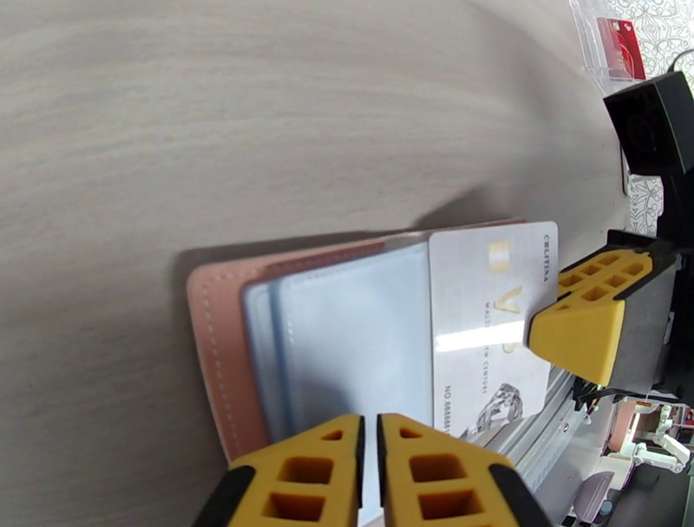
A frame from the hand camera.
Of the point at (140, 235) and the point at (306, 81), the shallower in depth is the point at (140, 235).
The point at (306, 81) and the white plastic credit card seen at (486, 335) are 10.4 cm apart.
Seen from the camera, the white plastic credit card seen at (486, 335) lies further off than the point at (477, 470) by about 6.6 cm.
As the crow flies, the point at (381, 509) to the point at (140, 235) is 12.1 cm.
